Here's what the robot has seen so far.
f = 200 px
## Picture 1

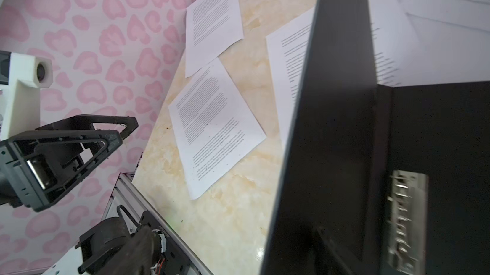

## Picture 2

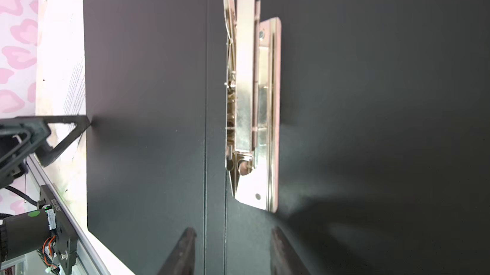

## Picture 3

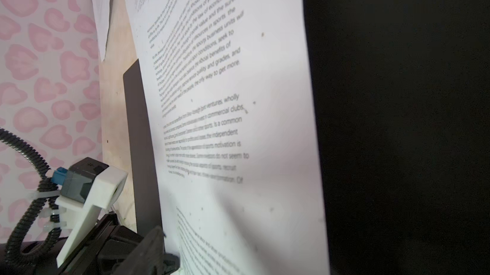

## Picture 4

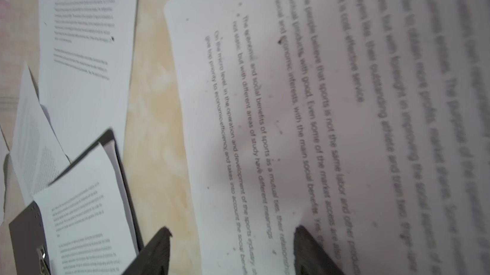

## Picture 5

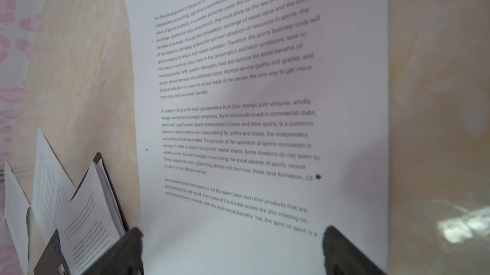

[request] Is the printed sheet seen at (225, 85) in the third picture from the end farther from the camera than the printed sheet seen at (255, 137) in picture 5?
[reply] No
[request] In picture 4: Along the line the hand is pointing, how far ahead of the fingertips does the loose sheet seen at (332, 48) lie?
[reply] 0.029 m
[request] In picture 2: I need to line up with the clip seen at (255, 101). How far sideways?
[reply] Right: 0.013 m
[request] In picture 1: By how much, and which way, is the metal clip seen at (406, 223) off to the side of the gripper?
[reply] Right: 0.195 m
